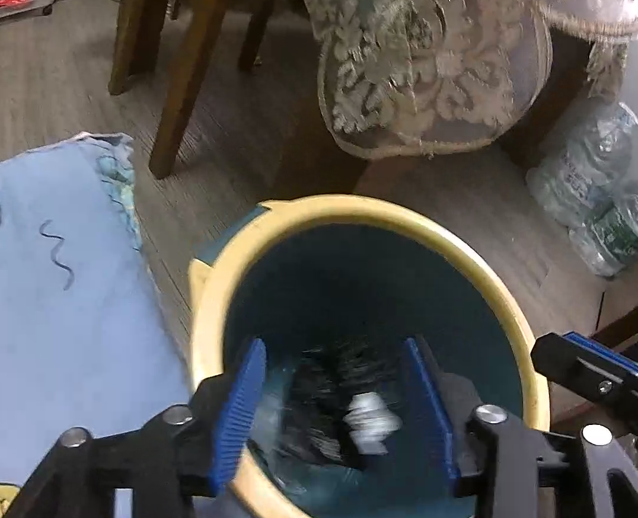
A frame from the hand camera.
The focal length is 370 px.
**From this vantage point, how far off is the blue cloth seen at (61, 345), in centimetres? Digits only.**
16.4

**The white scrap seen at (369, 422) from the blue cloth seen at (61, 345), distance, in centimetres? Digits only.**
24.5

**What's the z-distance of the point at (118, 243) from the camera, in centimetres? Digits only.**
21.6

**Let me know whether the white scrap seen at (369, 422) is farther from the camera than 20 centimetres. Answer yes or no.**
yes

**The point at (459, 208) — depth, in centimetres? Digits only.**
85.6

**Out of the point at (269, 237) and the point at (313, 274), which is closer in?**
point at (269, 237)

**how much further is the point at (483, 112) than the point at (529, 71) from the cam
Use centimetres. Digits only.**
3.8

